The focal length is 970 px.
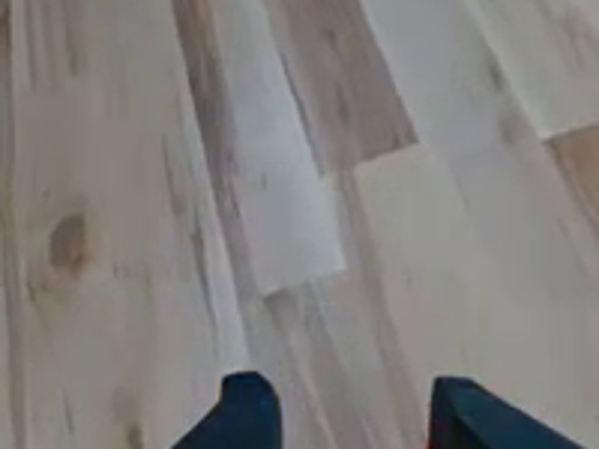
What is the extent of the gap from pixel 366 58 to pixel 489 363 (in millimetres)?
166

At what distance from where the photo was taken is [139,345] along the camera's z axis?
0.368m

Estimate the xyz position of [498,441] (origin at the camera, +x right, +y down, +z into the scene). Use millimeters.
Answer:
(18, 19, 86)

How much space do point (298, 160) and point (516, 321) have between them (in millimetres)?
121

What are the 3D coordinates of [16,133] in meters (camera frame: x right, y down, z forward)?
(-0.136, -0.044, 0.463)

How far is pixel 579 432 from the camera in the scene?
30.7cm

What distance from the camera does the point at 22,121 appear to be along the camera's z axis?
1.531 ft

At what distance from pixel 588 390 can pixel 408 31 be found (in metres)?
0.195

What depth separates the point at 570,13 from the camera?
426 mm

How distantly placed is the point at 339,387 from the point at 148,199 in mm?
130

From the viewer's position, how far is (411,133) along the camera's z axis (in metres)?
0.404

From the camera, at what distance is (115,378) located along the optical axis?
1.183 feet

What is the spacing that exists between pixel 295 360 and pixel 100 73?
0.661 feet

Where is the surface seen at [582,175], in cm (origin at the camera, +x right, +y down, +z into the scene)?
(10.7, -1.8, 37.0)

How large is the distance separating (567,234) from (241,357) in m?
0.127

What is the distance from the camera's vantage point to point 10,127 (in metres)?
0.465

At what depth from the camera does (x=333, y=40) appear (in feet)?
1.478

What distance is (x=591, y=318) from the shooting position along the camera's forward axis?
0.331 meters
